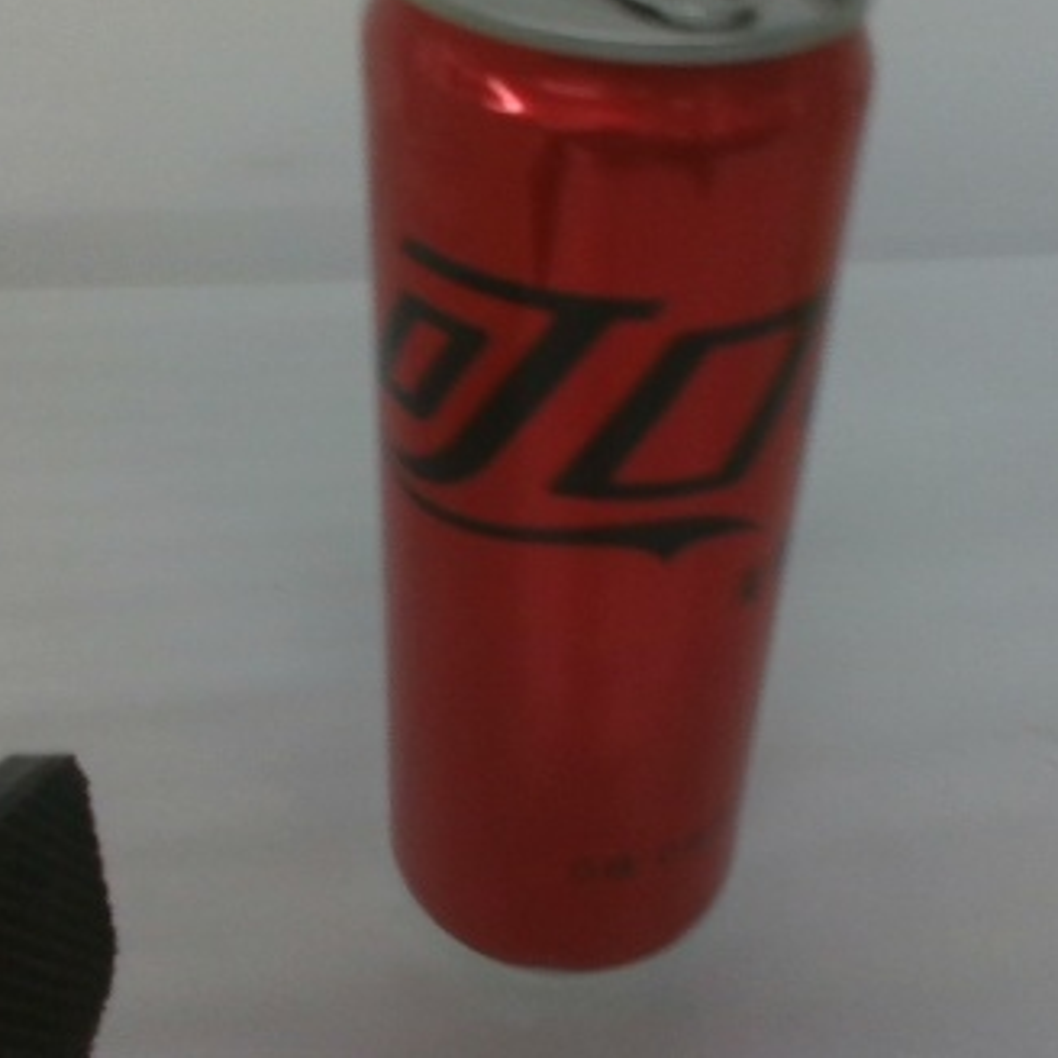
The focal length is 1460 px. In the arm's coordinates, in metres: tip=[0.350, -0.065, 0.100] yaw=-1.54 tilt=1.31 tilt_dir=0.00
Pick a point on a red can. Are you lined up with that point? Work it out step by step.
Red can: at (620, 46)
Where the gripper would land, going straight down: below the picture
Gap right in the picture ~ -0.006 m
Gap up in the picture ~ 0.059 m
Picture right, in the arm's axes = (cos(yaw), sin(yaw)) = (cos(-1.54), sin(-1.54)) = (0.031, -1.000)
Picture up, in the arm's axes = (-sin(yaw), cos(yaw)) = (1.000, 0.031)
Move = gap right * picture right + gap up * picture up = -0.006 * (0.031, -1.000) + 0.059 * (1.000, 0.031) = (0.059, 0.008) m
Goal = tip + move = (0.350, -0.065) + (0.059, 0.008) = (0.409, -0.057) m
Distance to move = sqrt(0.059**2 + 0.008**2) = 0.060 m
Lined up (within 0.02 m)? 0.060 >= 0.02, so no
